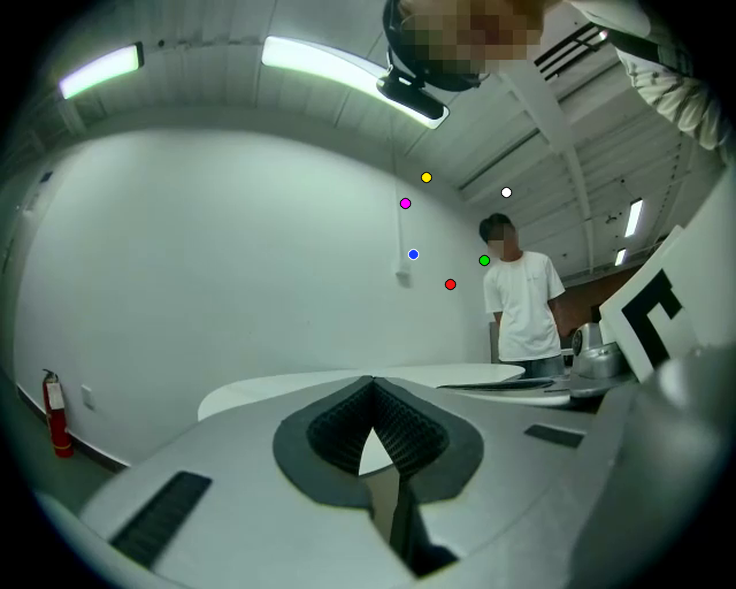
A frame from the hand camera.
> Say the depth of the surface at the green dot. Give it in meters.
1.62 meters
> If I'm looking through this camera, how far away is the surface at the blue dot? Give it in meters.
1.14 meters
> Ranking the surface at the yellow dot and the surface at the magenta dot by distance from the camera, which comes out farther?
the surface at the yellow dot
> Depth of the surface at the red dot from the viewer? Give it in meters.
1.26 meters
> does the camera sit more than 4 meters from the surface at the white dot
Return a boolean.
false
